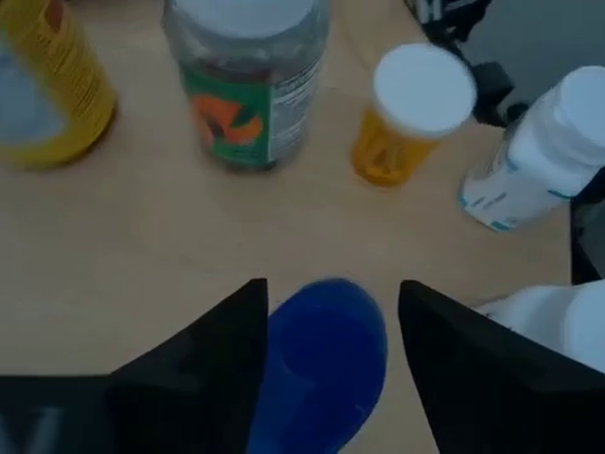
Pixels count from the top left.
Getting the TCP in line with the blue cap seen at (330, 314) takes 0.2cm to the left and 0.9cm down.
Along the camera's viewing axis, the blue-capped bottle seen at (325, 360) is 11.5cm out.
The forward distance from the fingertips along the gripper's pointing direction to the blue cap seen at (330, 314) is 0.8cm.
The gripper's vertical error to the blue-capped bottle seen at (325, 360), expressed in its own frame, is 1.8cm down.
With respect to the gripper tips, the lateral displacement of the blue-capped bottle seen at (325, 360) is 0.4cm to the left.
